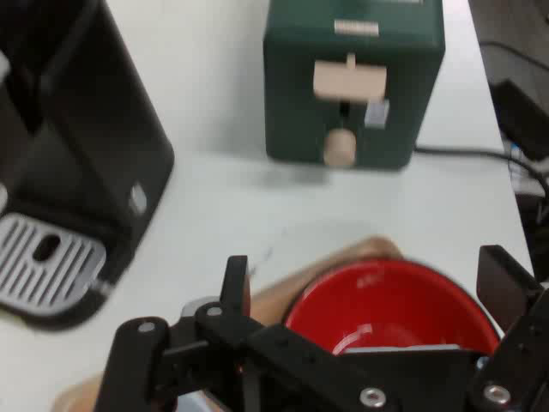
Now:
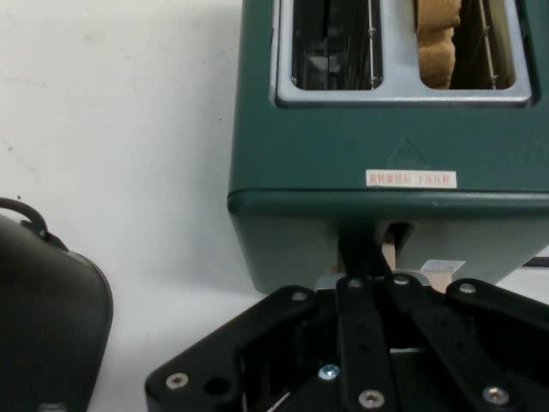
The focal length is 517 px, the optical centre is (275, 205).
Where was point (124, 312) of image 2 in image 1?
[184, 171]
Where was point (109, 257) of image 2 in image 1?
[176, 141]
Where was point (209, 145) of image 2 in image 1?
[245, 83]
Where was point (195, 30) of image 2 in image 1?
[241, 17]
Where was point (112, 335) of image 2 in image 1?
[176, 182]
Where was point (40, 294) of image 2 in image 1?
[150, 123]
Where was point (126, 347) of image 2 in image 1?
[184, 189]
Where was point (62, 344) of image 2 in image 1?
[154, 162]
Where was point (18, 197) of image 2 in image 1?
hidden
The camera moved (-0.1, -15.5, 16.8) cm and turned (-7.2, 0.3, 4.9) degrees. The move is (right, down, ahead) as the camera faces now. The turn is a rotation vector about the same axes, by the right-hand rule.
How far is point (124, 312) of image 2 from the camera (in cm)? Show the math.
In image 1: (184, 171)
Lens distortion: small
Without the rotation = (184, 171) rotated by (7.2, -0.3, -4.9) degrees = (174, 113)
Parallax in y = 113 − 312 = -199 px
Pixels from centre = 113 − 205 = -92 px
Depth = (focal length × move down − pixels from centre × move ahead) / parallax = (517 × (-15.5) − (-92) × 16.8) / (-199) = (-8013.5 − (-1545.6)) / (-199) = -6467.9 / (-199) = 32.5 cm
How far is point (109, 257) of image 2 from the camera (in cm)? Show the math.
In image 1: (176, 141)
Lens distortion: small
Without the rotation = (176, 141) rotated by (7.2, -0.3, -4.9) degrees = (163, 83)
Parallax in y = 83 − 257 = -174 px
Pixels from centre = 83 − 205 = -122 px
Depth = (focal length × move down − pixels from centre × move ahead) / parallax = (517 × (-15.5) − (-122) × 16.8) / (-174) = (-8013.5 − (-2049.6)) / (-174) = -5963.9 / (-174) = 34.3 cm
